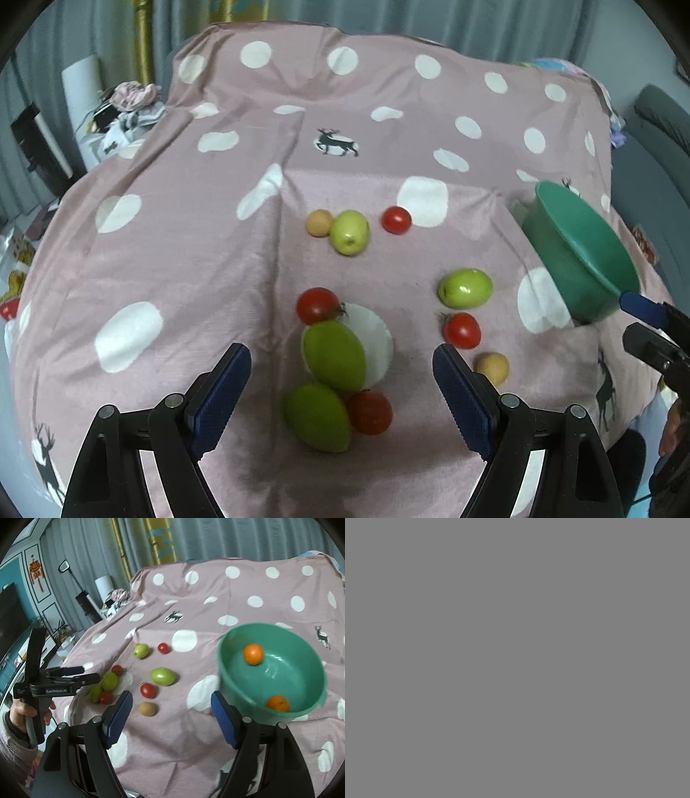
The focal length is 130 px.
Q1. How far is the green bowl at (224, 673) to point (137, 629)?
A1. ~33.2 centimetres

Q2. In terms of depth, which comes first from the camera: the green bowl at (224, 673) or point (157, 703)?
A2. The green bowl at (224, 673)

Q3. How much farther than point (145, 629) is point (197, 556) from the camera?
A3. ~37.4 centimetres

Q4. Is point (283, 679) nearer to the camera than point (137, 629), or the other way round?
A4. Point (283, 679)

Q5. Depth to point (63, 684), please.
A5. ~13.4 centimetres

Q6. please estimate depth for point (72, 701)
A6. ~23.0 centimetres

